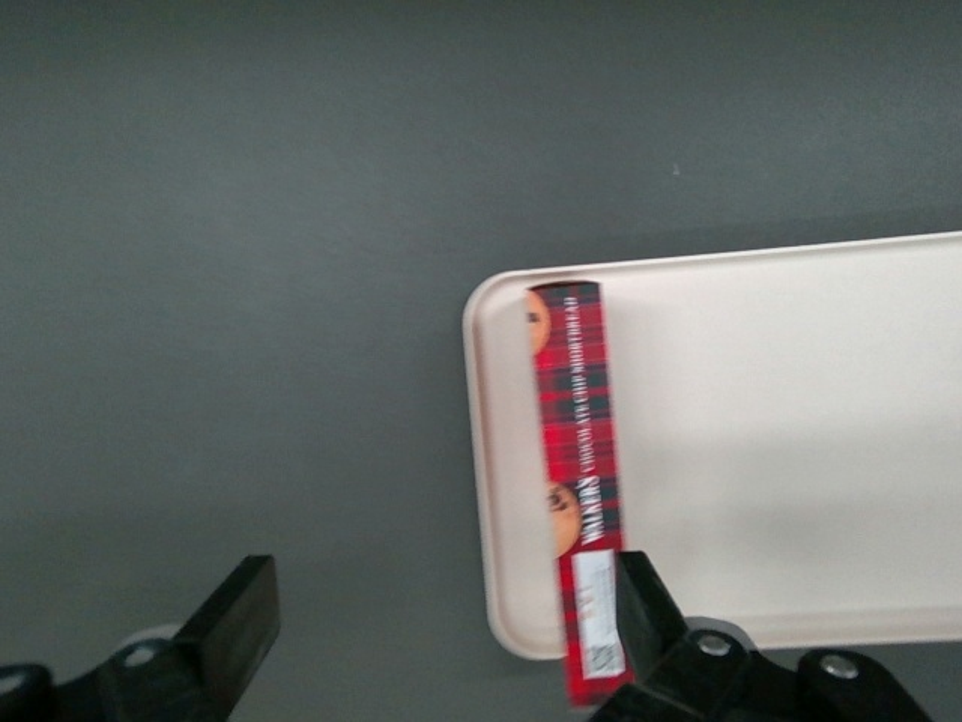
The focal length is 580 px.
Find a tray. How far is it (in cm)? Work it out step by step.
Position in the image: (786, 379)
Edges: (711, 255), (729, 620)
Apparent size = sqrt((729 - 711)^2 + (620 - 255)^2) = 365 px
Actual size ≈ 23.8 cm
Depth = focal length * actual size / apparent size = 580 * 23.8 / 365 = 37.8 cm
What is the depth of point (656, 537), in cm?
38.2
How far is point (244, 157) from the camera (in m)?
0.376
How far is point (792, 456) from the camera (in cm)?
37.5
